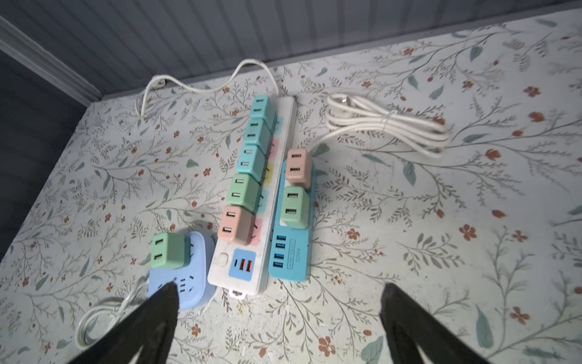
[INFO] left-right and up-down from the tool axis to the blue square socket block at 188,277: left by 12.7 centimetres; down by 16.3 centimetres
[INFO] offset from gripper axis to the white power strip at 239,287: left by 5.0 centimetres; down by 15.1 centimetres
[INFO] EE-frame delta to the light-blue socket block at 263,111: left by 2.1 centimetres; up by 3.1 centimetres; forward by 25.5 centimetres
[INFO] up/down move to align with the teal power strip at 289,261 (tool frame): down by 11.7 centimetres
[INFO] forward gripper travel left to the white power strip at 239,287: 11.5 centimetres
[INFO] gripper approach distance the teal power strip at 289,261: 12.4 centimetres
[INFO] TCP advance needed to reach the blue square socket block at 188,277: 13.9 centimetres
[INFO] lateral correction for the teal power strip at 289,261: right
